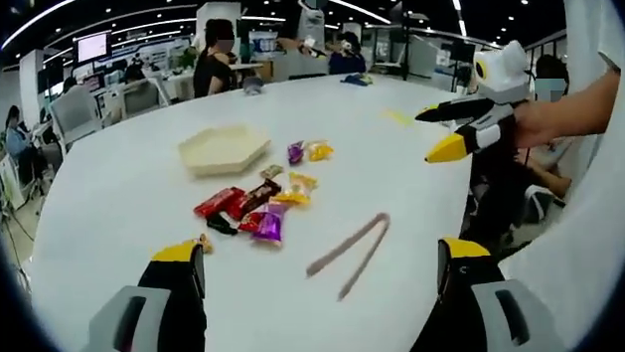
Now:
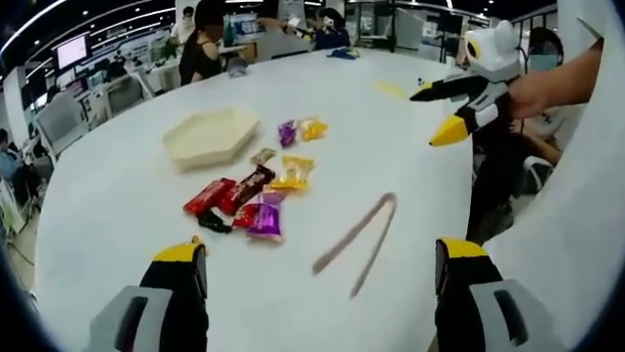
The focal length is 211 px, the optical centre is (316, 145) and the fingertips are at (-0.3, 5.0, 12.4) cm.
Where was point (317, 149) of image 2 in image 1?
[321, 171]
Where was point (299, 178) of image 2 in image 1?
[303, 194]
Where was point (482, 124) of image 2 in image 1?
[483, 146]
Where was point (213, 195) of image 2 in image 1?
[222, 201]
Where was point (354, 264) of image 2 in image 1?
[344, 273]
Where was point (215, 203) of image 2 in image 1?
[224, 208]
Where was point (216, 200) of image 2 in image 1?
[225, 206]
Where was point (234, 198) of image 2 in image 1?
[242, 205]
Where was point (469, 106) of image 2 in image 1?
[470, 125]
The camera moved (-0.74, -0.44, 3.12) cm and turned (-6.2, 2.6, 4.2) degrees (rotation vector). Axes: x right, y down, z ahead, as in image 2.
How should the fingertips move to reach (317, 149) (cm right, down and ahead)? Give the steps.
Same point in image 1: (321, 171)
Lens distortion: small
With the camera's turn undone = (321, 171) rotated by (6.2, -2.6, -4.2) degrees = (312, 148)
Parallax in x = 312 - 317 = -5 px, too small to triangulate
Depth ~ 37.4 cm
Right of the camera = (x - centre x) * depth / focal length = (317 - 316) * 37.4 / 211 = 0.2 cm
Down from the camera = (y - centre y) * depth / focal length = (149 - 145) * 37.4 / 211 = 0.7 cm
Offset = (right, down, depth) - fingertips = (0.2, 0.7, 37.4) - (-0.3, 5.0, 12.4) = (0.5, -4.3, 25.0) cm
Is that point where the fingertips would close? no
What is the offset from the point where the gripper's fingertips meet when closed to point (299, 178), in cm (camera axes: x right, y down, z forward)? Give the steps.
Same point in image 1: (303, 194)
Lens distortion: small
With the camera's turn undone = (303, 194) rotated by (6.2, -2.6, -4.2) degrees = (296, 172)
Parallax in y = 172 - 178 = -6 px, too small to triangulate
Depth ~ 28.9 cm
Right of the camera = (x - centre x) * depth / focal length = (299 - 316) * 28.9 / 211 = -2.3 cm
Down from the camera = (y - centre y) * depth / focal length = (178 - 145) * 28.9 / 211 = 4.5 cm
Offset = (right, down, depth) - fingertips = (-2.3, 4.5, 28.9) - (-0.3, 5.0, 12.4) = (-2.0, -0.5, 16.5) cm
Is that point where the fingertips would close? no
